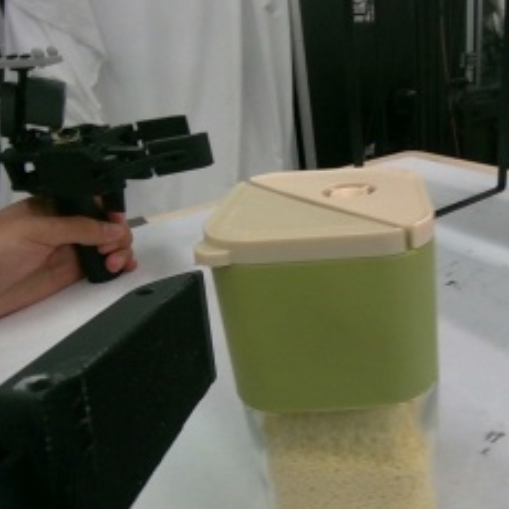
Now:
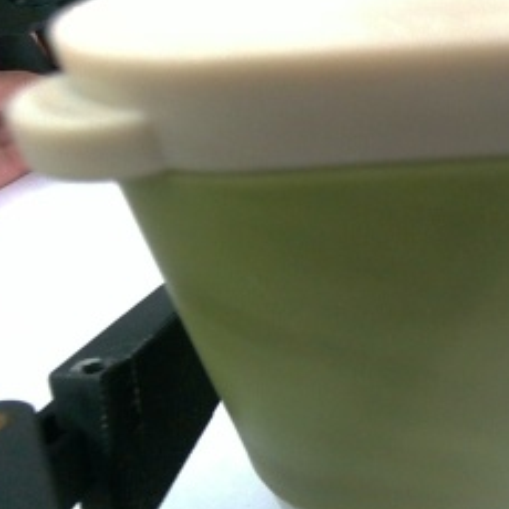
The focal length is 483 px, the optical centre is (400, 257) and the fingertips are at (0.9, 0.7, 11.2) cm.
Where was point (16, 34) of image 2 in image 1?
[86, 196]
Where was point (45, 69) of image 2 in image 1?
[97, 215]
